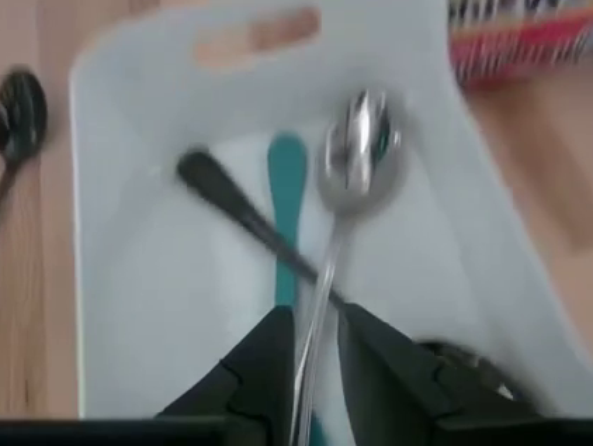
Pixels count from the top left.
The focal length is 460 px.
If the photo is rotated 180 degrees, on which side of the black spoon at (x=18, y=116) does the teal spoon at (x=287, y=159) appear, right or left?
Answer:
left
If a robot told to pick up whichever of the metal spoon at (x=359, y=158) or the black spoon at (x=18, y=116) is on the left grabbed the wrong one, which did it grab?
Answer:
the metal spoon
